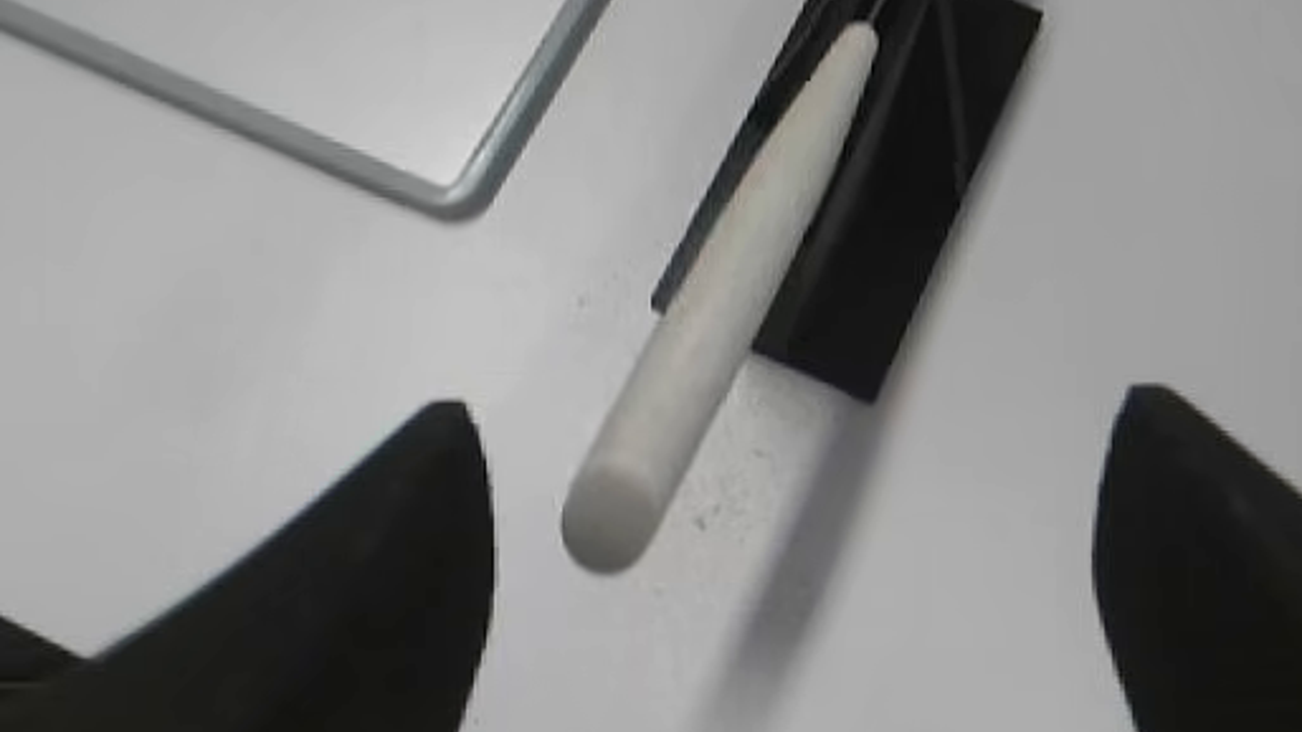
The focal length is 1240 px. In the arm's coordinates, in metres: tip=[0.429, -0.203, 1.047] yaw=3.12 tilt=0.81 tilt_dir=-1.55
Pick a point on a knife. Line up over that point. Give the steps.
Knife: pixel (738, 312)
Where the gripper would land: (829, 655)
Error right in the picture: about -0.015 m
Error up in the picture: about 0.055 m
Picture right, in the arm's axes = (cos(yaw), sin(yaw)) = (cos(3.12), sin(3.12)) = (-1.000, 0.022)
Picture up, in the arm's axes = (-sin(yaw), cos(yaw)) = (-0.022, -1.000)
Move = error right * picture right + error up * picture up = -0.015 * (-1.000, 0.022) + 0.055 * (-0.022, -1.000) = (0.014, -0.055) m
New position = tip + move = (0.429, -0.203) + (0.014, -0.055) = (0.443, -0.258) m
Distance to move = sqrt(0.014^2 + (-0.055)^2) = 0.057 m
Lined up before the move (within 0.02 m)? 0.057 >= 0.02, so no
